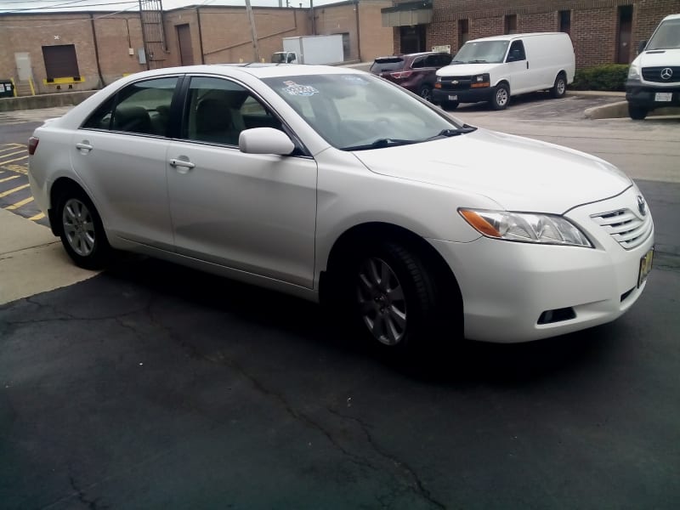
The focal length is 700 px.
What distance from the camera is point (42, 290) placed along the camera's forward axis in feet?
18.1

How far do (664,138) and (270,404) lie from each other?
11155 millimetres

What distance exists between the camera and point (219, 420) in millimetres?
3434

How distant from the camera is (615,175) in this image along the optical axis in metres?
4.07

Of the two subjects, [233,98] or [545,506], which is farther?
[233,98]

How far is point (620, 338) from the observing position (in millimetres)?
4121

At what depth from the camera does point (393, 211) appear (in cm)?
367

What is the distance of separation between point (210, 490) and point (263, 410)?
0.68m

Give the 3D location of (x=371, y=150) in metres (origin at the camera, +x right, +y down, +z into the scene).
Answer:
(0.19, -0.61, 4.12)

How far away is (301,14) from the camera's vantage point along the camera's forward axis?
5697 cm

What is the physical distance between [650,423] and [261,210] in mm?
2423

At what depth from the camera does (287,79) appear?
4613 mm

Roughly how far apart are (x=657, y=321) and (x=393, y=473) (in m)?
2.28

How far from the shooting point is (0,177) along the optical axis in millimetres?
11586

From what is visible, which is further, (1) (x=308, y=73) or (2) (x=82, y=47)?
(2) (x=82, y=47)

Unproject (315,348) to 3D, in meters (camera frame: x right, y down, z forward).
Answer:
(-0.15, 0.56, 4.23)

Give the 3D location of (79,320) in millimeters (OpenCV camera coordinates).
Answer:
(-1797, 449, 4859)

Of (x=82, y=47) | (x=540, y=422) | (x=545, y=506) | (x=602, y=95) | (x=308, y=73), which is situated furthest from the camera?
(x=82, y=47)

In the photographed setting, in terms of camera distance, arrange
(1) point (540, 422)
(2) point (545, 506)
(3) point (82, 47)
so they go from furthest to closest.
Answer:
(3) point (82, 47) → (1) point (540, 422) → (2) point (545, 506)

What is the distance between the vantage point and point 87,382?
12.8 ft

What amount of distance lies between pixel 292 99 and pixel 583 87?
21717 mm

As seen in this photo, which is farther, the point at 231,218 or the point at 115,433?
the point at 231,218

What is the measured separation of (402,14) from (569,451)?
29684mm
